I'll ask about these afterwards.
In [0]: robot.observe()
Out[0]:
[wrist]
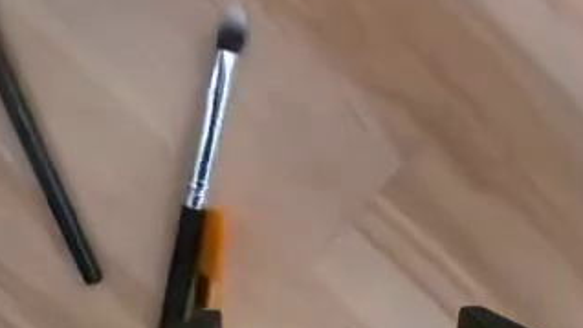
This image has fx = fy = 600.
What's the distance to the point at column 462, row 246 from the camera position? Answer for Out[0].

15 cm

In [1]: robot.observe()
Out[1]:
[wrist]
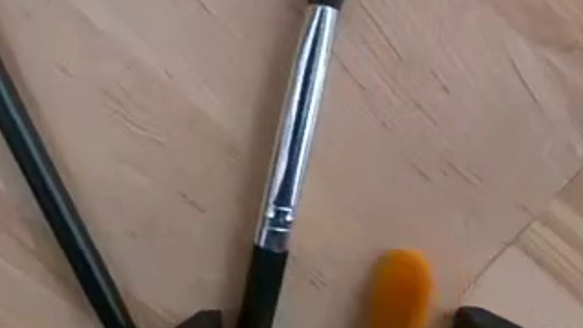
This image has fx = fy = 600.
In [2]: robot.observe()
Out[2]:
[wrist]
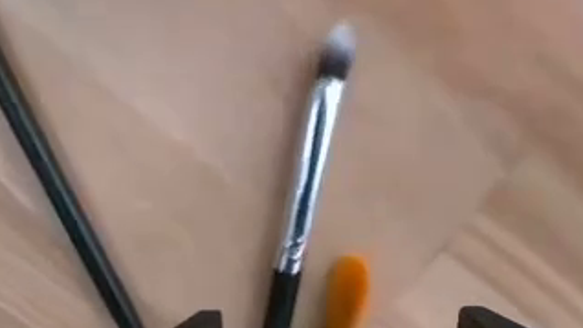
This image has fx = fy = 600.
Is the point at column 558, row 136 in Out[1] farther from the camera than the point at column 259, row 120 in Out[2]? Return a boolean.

false

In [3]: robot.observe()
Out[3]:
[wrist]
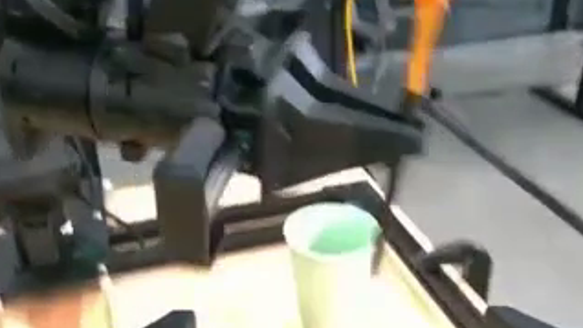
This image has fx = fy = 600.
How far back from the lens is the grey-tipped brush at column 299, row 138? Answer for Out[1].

10 cm

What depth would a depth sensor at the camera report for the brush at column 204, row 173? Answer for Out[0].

16 cm

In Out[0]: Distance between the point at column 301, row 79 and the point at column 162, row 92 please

4 cm

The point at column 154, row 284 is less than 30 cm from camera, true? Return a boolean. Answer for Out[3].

false

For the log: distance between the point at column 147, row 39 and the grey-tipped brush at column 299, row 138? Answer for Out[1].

3 cm

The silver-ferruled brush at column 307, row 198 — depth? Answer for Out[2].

13 cm

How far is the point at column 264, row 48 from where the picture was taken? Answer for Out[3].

29 cm

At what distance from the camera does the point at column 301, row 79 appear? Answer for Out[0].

15 cm

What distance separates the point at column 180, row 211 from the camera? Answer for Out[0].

16 cm

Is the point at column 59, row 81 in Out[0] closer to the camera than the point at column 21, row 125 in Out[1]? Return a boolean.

false

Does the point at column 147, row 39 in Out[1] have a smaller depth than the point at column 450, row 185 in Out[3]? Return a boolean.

true

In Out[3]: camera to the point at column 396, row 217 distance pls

69 cm

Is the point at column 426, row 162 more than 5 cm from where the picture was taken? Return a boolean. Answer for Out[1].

true

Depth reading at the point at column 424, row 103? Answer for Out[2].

13 cm

